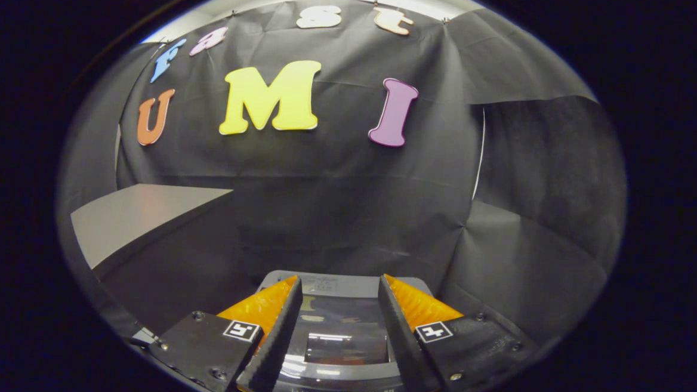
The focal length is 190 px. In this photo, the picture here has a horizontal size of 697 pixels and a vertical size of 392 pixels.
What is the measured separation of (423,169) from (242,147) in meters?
0.48

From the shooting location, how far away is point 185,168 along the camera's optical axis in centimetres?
42.9

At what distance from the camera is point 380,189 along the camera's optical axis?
0.50 meters

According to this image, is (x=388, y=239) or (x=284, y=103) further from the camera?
(x=388, y=239)

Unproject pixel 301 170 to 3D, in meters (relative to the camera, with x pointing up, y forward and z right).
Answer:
(0.072, 0.465, -0.117)

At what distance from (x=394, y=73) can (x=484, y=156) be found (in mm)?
405

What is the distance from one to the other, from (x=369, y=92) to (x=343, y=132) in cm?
14.4

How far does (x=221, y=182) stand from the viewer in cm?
45.2

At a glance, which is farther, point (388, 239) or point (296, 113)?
point (388, 239)

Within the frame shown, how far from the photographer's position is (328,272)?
548mm

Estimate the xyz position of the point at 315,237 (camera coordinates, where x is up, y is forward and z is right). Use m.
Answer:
(-0.132, 0.516, -0.092)

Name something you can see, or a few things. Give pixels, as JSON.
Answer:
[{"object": "washing machine", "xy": [342, 351]}]

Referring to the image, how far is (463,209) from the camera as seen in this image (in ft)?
1.67

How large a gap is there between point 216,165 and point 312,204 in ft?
1.00

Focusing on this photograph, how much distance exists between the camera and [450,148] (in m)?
0.47

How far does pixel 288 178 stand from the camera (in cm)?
46.7

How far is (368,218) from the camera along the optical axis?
51.4 centimetres
